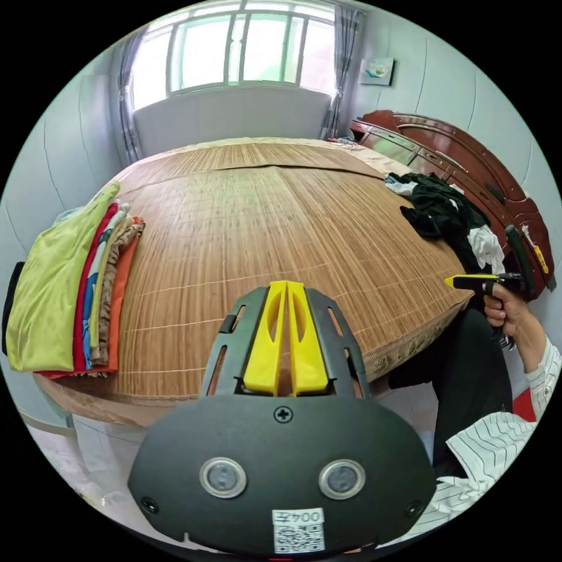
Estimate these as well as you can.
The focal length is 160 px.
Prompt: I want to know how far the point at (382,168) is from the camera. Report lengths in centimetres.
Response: 106.4

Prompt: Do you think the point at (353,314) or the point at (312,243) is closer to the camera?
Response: point at (353,314)

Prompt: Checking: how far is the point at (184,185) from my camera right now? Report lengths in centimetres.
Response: 62.3

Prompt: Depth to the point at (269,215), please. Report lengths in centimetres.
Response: 49.2

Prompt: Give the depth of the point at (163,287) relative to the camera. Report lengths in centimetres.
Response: 33.0

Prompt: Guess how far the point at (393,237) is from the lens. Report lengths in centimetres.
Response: 50.6

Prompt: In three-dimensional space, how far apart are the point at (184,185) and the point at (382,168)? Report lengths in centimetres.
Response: 151.2

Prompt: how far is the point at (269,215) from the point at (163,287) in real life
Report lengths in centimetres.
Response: 36.8

